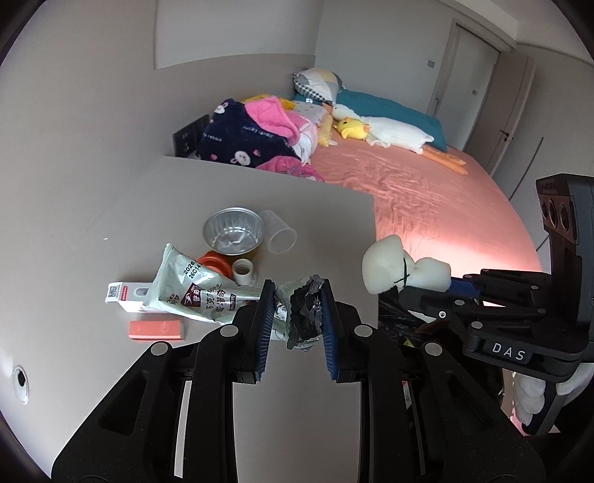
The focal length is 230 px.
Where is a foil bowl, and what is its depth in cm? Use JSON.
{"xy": [232, 232], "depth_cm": 32.5}
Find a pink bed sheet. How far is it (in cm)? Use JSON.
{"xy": [459, 220], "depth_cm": 94.7}
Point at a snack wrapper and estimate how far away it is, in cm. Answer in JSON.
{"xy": [186, 289], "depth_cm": 13.8}
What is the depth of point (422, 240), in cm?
84.9
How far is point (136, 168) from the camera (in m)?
0.380
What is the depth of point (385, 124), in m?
1.373
